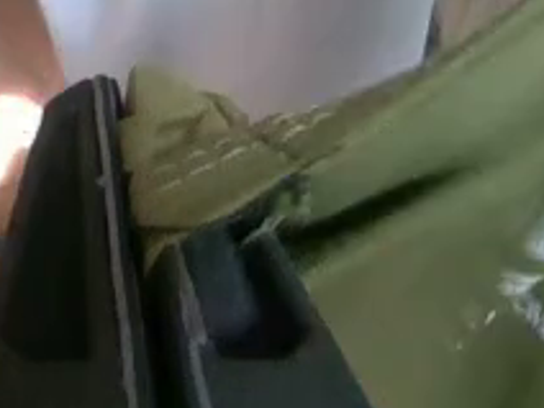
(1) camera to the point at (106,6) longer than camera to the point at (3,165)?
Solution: No.
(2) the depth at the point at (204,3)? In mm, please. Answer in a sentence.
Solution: Relative to the camera, the point at (204,3) sits at a depth of 497 mm.
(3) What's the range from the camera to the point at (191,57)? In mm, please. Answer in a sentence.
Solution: Measured from the camera, the point at (191,57) is 537 mm away.
